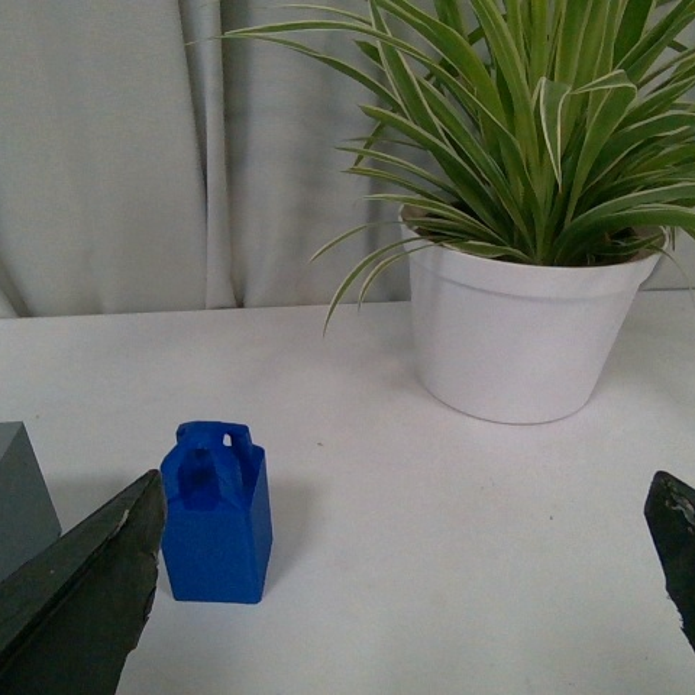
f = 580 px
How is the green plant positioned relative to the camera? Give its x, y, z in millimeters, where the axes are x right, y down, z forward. [161, -119, 292]
